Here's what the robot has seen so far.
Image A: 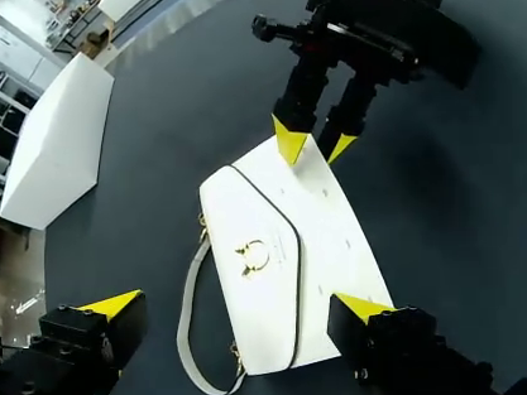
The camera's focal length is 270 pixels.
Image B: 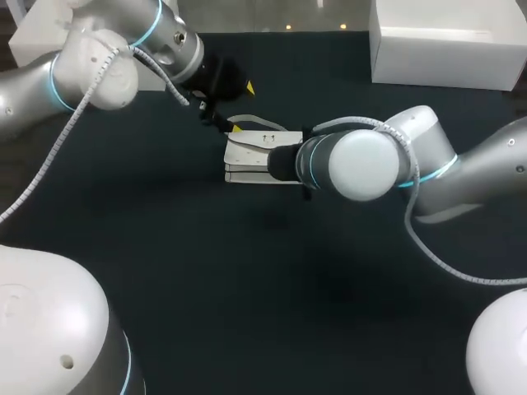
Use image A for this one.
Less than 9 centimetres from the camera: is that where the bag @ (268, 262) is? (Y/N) N
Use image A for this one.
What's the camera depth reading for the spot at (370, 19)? Roughly 11 centimetres from the viewpoint.
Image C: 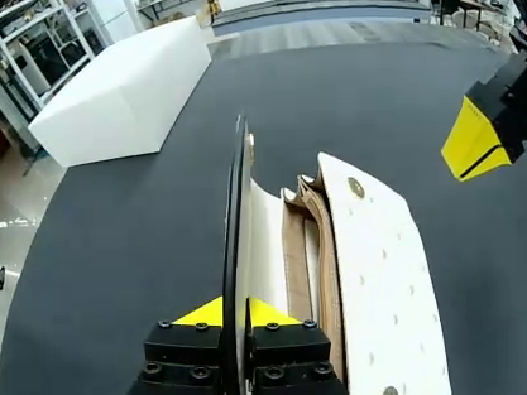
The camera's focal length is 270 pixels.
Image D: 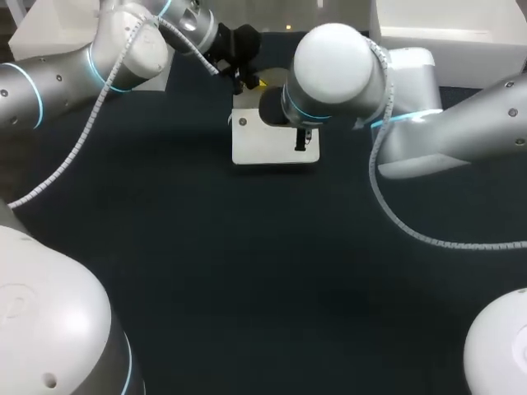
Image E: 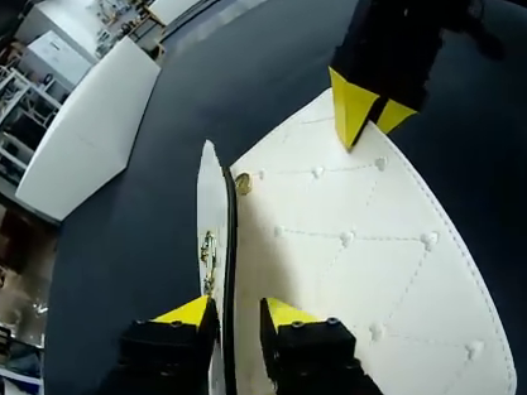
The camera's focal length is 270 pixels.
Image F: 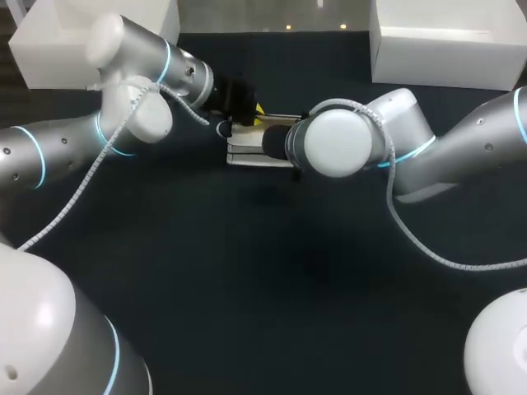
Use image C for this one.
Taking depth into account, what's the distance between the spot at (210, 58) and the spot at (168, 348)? It comes to 76 centimetres.
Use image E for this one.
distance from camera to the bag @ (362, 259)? Roughly 12 centimetres.
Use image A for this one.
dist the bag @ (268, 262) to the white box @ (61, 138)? Roughly 48 centimetres in a straight line.
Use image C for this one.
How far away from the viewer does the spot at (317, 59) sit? That's 57 centimetres.
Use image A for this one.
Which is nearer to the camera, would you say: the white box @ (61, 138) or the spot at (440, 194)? The spot at (440, 194) sits closer.
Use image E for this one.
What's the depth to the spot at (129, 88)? Estimated at 50 centimetres.
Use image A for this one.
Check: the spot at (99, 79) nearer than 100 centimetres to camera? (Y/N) Y
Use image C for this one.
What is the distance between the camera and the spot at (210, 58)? Close to 67 centimetres.
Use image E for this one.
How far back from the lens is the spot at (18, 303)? 212 centimetres or so.
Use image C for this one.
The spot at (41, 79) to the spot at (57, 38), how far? My estimate is 88 centimetres.
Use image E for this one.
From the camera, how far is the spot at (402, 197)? Around 12 centimetres.
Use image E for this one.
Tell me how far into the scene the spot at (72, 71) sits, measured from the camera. 339 centimetres or so.
